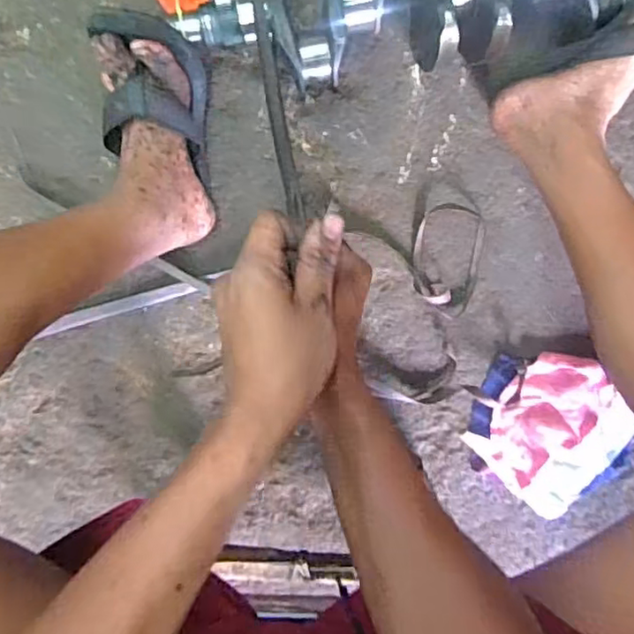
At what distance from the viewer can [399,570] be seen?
0.388 meters

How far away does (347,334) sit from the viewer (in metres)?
0.437

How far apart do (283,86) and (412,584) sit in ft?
1.693

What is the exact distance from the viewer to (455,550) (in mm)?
382

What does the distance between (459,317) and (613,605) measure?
364mm

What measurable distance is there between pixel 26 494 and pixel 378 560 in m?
0.556

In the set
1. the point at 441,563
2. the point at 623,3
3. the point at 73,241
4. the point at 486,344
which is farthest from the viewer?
the point at 486,344

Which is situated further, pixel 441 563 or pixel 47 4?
pixel 47 4

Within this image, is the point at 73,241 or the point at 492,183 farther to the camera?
the point at 492,183

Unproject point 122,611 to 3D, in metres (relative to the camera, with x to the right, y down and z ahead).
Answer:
(-0.092, 0.137, 0.318)

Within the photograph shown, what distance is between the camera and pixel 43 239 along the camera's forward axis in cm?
49.8

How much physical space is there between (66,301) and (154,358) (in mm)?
254

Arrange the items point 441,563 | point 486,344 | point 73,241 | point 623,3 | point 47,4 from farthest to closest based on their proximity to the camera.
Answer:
point 486,344 → point 47,4 → point 623,3 → point 73,241 → point 441,563

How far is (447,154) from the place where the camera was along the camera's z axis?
71.1cm

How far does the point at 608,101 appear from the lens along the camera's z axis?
59.7 centimetres

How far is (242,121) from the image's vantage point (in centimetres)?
68.8

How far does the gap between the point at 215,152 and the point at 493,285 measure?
1.218 feet

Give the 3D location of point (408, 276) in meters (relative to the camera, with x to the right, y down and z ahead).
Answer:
(0.111, -0.053, 0.743)

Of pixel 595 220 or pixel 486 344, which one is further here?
pixel 486 344

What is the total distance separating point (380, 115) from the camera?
69.4 centimetres

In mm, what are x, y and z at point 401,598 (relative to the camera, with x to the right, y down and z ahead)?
(50, 161, 384)

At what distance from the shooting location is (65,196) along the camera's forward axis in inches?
27.28

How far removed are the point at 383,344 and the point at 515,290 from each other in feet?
0.583
